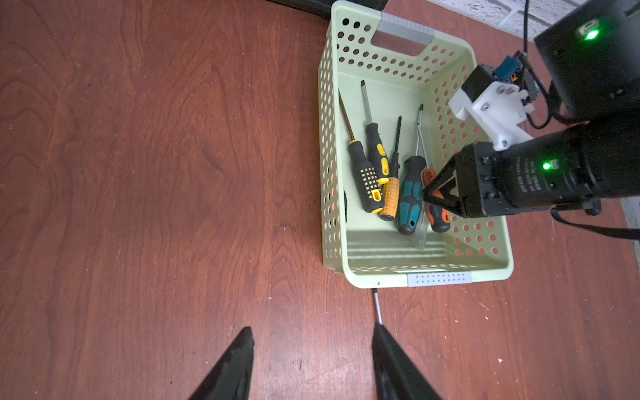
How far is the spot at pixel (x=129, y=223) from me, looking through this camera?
228 mm
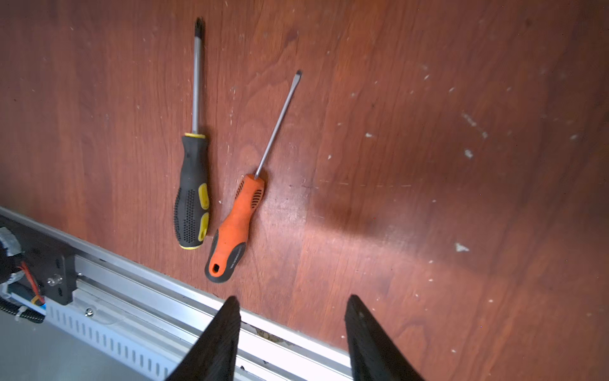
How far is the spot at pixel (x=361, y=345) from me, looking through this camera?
83 mm
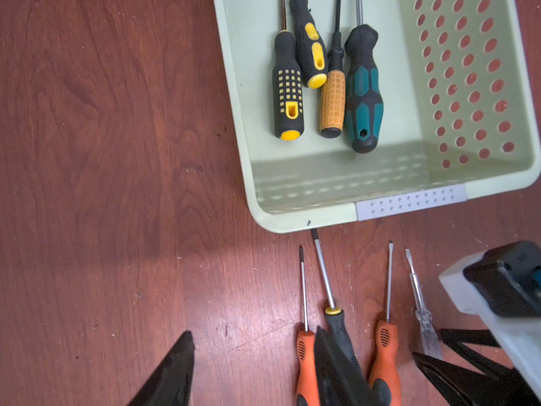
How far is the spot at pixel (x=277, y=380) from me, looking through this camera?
210 mm
